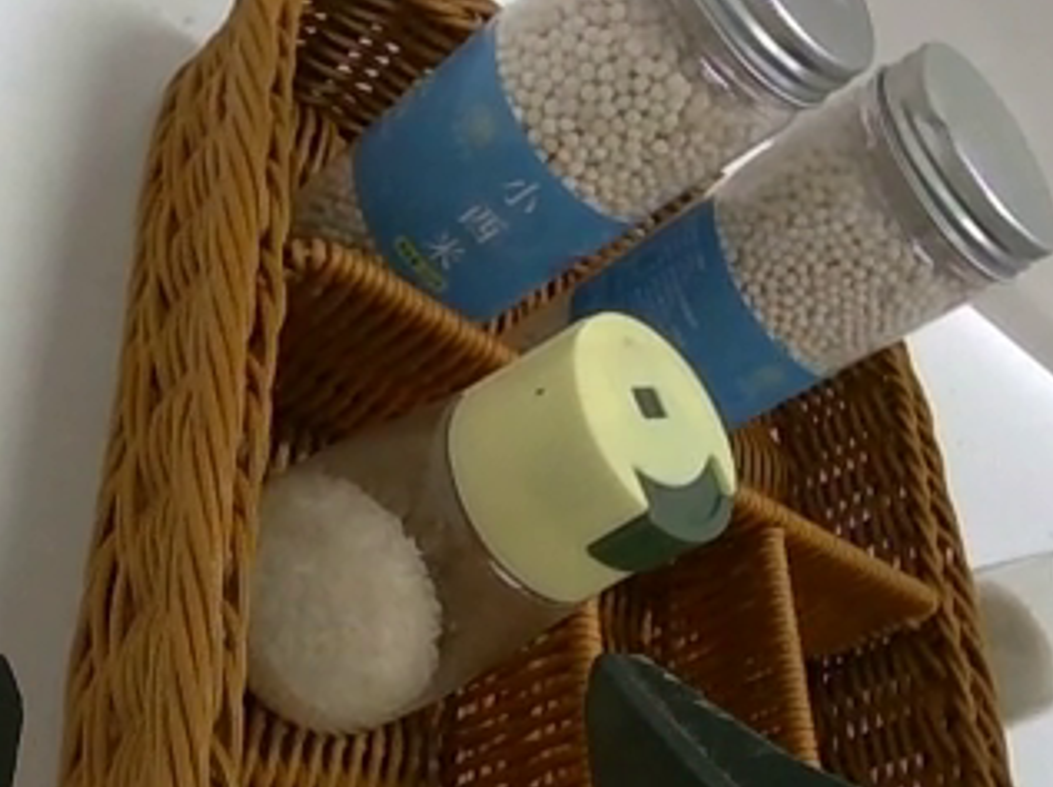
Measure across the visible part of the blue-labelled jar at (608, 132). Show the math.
True size ≈ 5.6 cm
Edges: (507, 8), (667, 203)
Size in pixels = sqrt((667 - 507)^2 + (203 - 8)^2) = 252 px
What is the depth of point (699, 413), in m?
0.25
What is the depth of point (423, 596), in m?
0.26
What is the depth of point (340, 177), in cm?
32.7
